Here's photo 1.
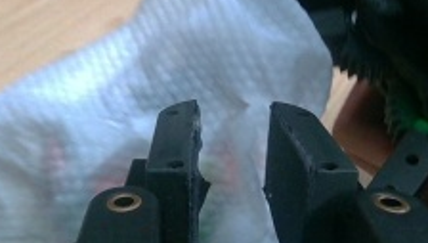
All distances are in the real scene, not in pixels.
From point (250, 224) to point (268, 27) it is 5.5 centimeters.
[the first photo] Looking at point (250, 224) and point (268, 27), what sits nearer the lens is point (250, 224).
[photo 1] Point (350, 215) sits 7.3 centimeters from the camera.
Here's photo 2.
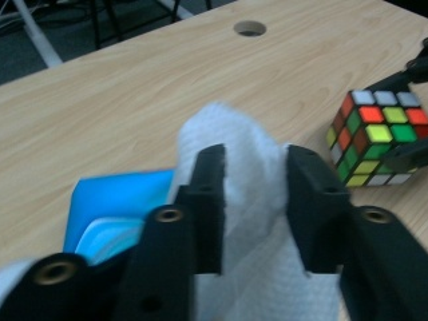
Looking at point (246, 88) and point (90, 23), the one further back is point (90, 23).
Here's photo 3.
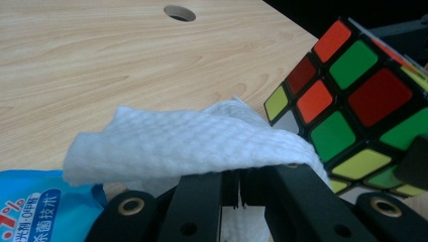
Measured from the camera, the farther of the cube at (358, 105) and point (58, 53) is point (58, 53).
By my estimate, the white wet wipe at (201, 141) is 7.8 centimeters from the camera.
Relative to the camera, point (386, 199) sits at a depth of 5.8 centimeters.
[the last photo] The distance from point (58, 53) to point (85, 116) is 8.5 centimeters.
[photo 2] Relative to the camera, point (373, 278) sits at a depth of 5.3 centimeters.
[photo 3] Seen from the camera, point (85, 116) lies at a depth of 17.6 centimeters.
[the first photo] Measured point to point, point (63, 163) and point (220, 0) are 6.7 centimeters apart.
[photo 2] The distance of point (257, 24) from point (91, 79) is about 26.1 centimeters.
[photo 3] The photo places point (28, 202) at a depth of 7.6 centimeters.
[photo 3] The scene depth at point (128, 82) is 21.4 centimeters.
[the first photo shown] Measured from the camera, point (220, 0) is 11.7 centimeters away.
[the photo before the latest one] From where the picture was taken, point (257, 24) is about 45.2 centimeters away.
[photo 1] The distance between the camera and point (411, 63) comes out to 12.7 centimeters.
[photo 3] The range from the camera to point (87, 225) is 8.0 centimeters.
